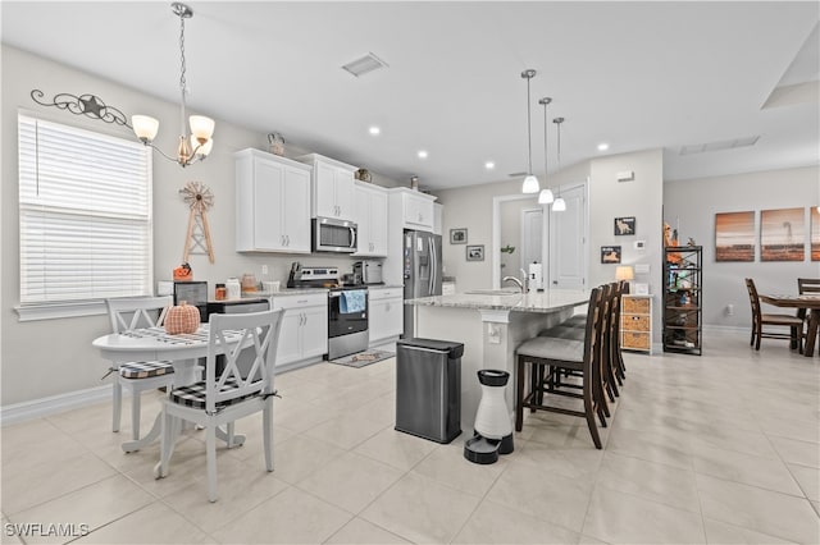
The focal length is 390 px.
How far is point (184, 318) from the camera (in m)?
2.276
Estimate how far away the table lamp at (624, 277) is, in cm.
510.2
